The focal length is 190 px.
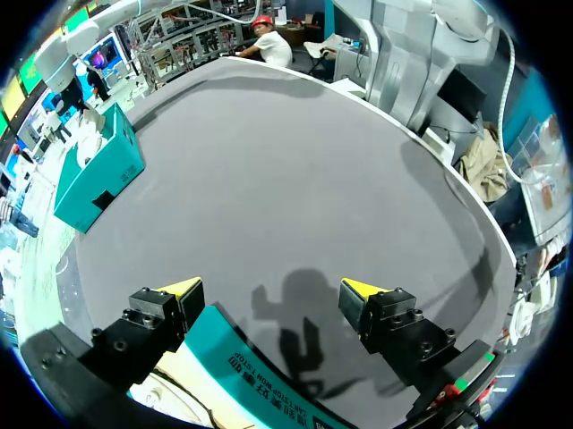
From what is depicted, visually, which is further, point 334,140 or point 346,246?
point 334,140

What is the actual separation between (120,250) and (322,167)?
486 mm

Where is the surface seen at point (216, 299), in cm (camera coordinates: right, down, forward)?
(-10.3, 13.8, 27.0)

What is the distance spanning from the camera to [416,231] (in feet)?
0.98

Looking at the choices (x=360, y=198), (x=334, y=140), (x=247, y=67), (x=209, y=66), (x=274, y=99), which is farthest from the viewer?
(x=209, y=66)

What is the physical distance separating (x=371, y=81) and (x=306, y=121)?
585mm

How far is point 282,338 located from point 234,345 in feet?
0.25

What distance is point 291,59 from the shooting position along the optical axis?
158.9cm

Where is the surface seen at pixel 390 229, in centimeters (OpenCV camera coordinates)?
(20.2, 2.8, 30.5)

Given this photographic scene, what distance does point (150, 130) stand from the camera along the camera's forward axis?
19.30 inches

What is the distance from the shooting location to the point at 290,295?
0.887 feet

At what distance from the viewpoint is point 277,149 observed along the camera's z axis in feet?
1.30

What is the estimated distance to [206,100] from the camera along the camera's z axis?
0.53 meters

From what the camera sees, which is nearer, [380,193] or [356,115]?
[380,193]

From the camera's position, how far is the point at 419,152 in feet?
1.27

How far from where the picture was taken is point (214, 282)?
283mm

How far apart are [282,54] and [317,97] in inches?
65.12

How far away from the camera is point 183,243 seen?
31.4 centimetres

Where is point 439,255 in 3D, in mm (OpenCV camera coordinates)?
(317, 82, 273)

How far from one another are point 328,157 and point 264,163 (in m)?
0.13

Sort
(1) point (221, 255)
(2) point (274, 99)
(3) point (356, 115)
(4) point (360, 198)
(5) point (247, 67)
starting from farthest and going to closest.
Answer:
1. (5) point (247, 67)
2. (2) point (274, 99)
3. (3) point (356, 115)
4. (4) point (360, 198)
5. (1) point (221, 255)

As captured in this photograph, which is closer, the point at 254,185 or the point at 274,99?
the point at 254,185

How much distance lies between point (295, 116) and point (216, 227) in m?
0.34
